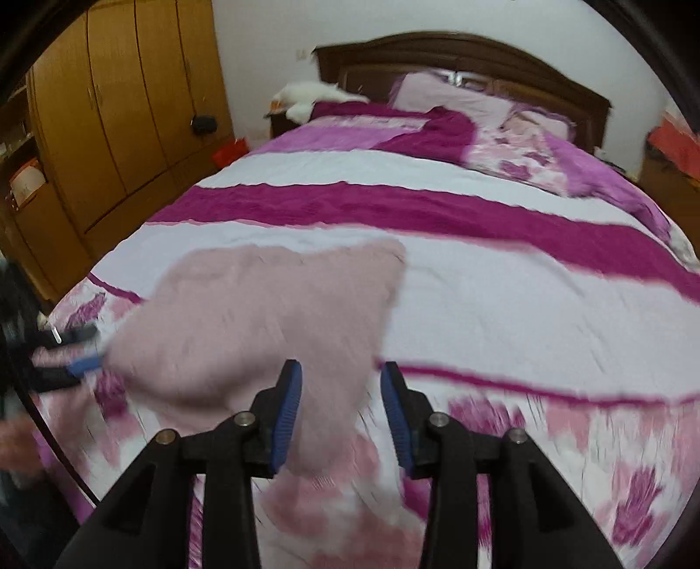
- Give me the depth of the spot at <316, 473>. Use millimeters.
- Looks like 155 millimeters.
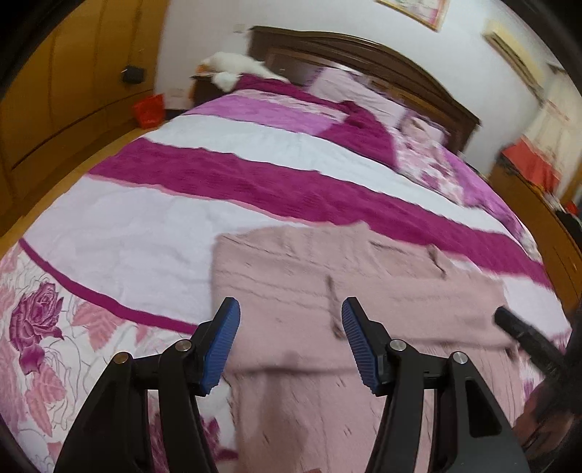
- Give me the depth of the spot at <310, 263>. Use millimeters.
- Looks like 262 millimeters.
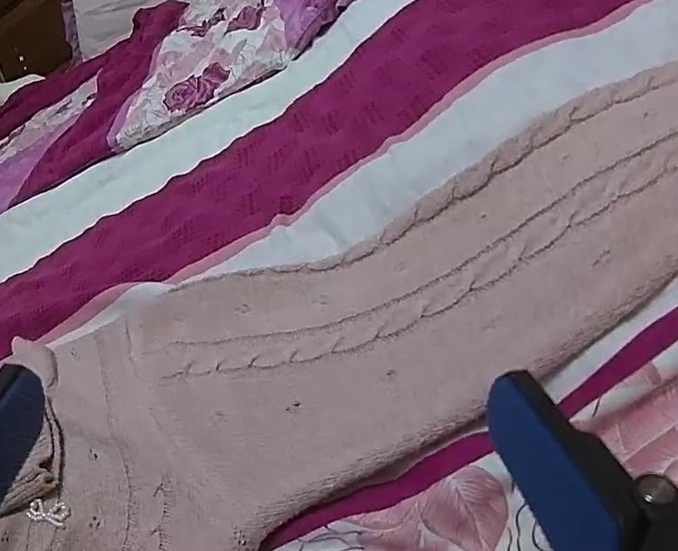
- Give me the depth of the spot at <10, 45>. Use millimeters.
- Looks like 1476 millimeters.
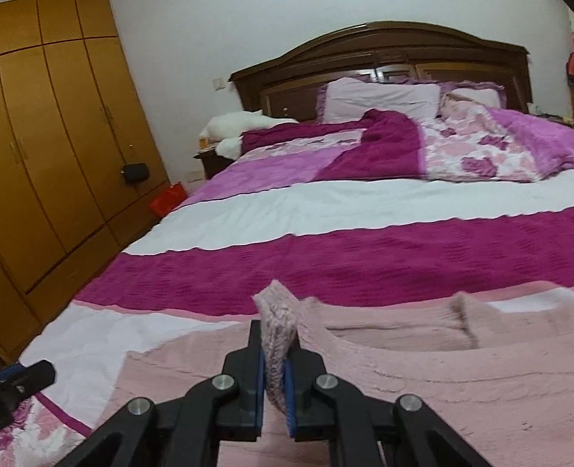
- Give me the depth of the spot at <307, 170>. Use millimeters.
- Looks like 794 millimeters.
